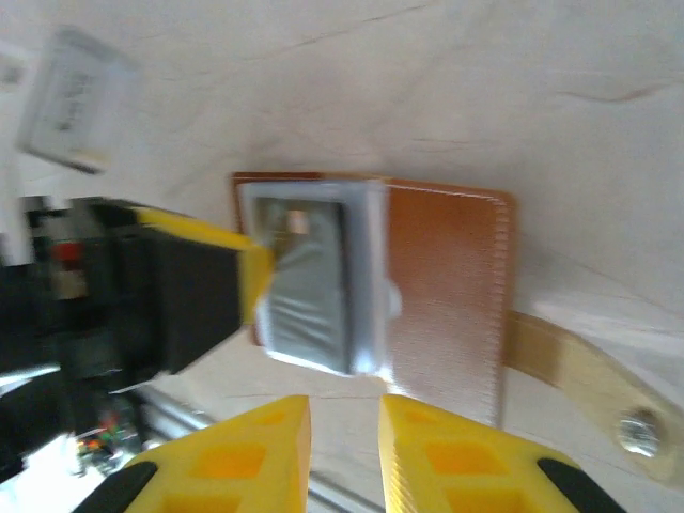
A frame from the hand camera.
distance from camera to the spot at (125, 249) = 14.9 centimetres
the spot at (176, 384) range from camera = 33.0 centimetres
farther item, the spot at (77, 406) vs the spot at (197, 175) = the spot at (197, 175)
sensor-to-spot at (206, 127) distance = 22.9 centimetres
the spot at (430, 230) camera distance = 16.7 centimetres
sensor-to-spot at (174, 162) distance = 25.1 centimetres
